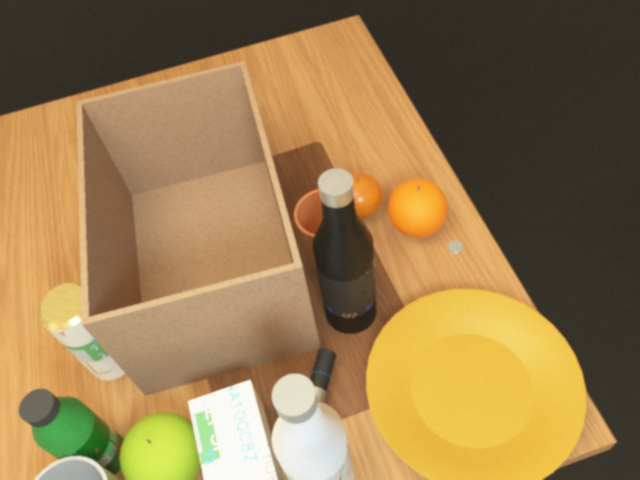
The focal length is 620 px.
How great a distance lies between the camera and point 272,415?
65.5 cm

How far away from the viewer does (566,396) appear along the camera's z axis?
2.034 ft

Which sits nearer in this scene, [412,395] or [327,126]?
[412,395]

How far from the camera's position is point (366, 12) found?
7.715 feet

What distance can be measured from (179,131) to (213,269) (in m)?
0.180

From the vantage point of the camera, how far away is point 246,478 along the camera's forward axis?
0.550 meters

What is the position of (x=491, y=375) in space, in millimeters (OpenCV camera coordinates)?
(181, 143, 652)

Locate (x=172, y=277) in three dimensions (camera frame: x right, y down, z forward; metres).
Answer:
(-0.182, 0.046, 0.764)

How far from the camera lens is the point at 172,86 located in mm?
724

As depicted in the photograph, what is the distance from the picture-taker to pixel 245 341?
639 mm

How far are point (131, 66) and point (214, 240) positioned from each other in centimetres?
174.0

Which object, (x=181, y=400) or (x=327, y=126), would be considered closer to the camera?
(x=181, y=400)

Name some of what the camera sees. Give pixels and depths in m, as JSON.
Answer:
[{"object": "plate", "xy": [475, 388], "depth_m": 0.646}]

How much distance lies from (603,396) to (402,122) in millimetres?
938

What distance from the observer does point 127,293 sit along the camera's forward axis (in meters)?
0.694

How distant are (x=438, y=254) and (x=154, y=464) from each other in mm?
395

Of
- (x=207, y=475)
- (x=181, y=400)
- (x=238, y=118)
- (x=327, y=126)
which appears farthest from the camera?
(x=327, y=126)

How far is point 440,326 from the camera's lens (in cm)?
68.5
